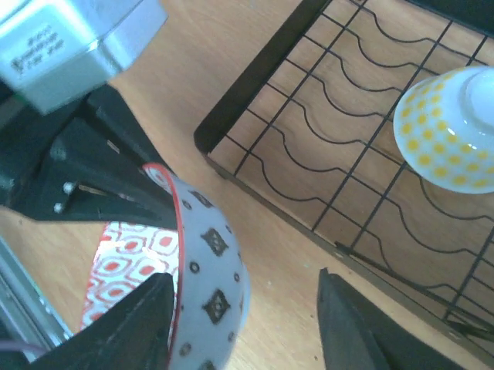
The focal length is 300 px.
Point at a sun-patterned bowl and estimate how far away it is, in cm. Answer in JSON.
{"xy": [443, 122], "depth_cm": 24.3}
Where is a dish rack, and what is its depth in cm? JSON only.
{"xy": [299, 132], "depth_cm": 32.4}
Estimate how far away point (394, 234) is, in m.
0.29
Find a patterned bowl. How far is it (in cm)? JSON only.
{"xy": [199, 253], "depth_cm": 10.3}
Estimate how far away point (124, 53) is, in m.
0.09
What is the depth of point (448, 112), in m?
0.24
